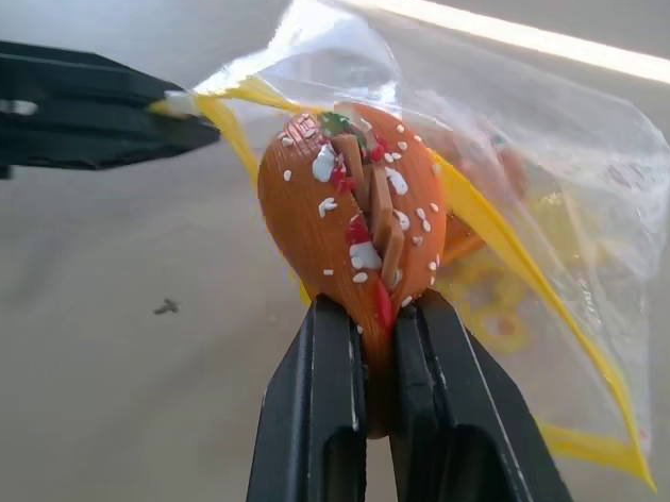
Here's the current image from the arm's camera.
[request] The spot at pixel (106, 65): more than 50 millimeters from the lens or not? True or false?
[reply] True.
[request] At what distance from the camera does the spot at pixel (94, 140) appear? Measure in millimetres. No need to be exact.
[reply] 128 millimeters.
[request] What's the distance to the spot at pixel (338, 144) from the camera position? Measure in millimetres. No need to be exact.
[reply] 84 millimeters.
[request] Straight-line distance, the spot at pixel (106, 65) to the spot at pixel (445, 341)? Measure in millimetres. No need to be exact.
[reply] 127 millimeters.
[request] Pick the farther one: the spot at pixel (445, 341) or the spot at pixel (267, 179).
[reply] The spot at pixel (267, 179).
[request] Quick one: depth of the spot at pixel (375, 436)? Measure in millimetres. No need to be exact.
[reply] 72 millimeters.
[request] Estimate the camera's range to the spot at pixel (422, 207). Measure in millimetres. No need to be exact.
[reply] 83 millimeters.
